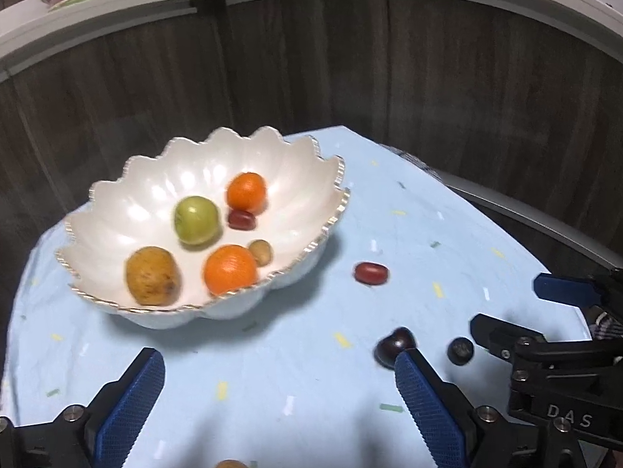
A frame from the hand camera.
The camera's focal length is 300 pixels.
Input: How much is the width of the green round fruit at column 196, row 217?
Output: Probably around 4.5cm.
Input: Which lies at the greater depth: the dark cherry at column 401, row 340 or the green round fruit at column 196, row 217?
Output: The green round fruit sits farther back.
